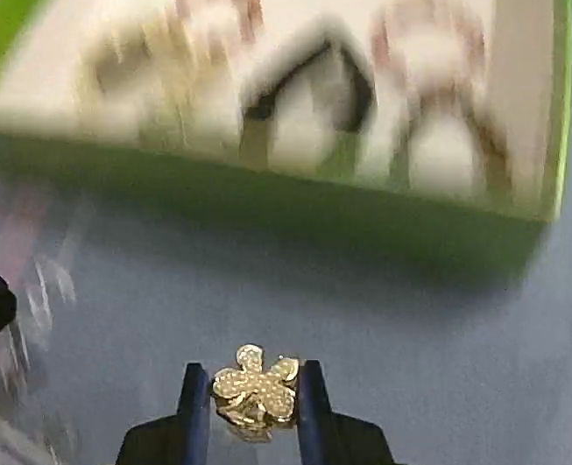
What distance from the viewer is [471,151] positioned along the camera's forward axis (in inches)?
8.37

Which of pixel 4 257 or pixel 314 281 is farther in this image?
pixel 4 257

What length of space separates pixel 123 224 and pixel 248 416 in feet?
0.493

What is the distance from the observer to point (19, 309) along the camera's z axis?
242 mm

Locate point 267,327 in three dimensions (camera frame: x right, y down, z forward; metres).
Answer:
(-0.007, 0.038, 0.212)

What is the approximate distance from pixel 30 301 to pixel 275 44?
0.178 m

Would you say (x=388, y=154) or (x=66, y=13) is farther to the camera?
(x=66, y=13)

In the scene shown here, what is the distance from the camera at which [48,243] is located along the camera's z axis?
0.828 ft

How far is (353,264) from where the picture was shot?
0.701 ft

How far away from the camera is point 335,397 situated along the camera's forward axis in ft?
0.640

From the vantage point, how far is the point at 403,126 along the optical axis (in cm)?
22.6

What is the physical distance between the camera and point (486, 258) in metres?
0.178

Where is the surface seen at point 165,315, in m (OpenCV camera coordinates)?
(-0.051, 0.035, 0.224)

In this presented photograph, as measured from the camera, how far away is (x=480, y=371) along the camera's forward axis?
0.610ft

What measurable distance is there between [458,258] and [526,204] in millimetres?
53

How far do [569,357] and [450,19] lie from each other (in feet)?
0.543

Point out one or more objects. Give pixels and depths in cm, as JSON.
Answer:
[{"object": "open green box", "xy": [249, 207], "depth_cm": 20.7}, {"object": "small gold flower-shaped jewel", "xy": [256, 397], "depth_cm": 12.1}, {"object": "blue bedspread", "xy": [571, 373], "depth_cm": 17.7}]
